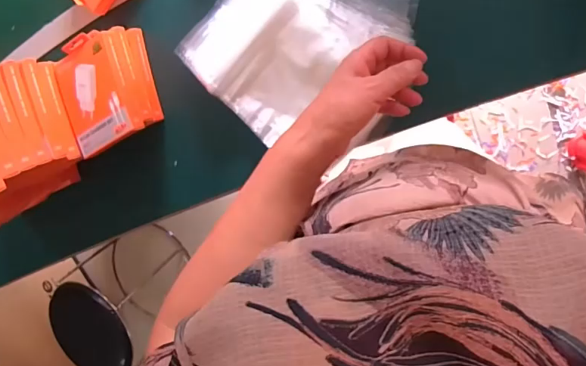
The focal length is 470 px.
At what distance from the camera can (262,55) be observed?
1.843 ft

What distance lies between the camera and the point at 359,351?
0.712 feet

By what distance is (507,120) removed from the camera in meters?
1.316

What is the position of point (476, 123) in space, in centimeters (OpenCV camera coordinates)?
(55.8, -18.5, 133.8)

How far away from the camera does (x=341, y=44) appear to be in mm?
536

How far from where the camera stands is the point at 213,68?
56.8 cm

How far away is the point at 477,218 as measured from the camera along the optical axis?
0.245 meters

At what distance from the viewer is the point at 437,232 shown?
0.815ft

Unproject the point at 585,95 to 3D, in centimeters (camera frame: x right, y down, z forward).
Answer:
(92.6, -28.7, 126.3)

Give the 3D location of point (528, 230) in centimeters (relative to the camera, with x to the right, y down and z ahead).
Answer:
(12.4, 2.7, 22.4)

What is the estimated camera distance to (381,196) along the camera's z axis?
371 millimetres

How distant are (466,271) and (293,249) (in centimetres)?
10.4

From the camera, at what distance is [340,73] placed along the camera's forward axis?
39.6 centimetres
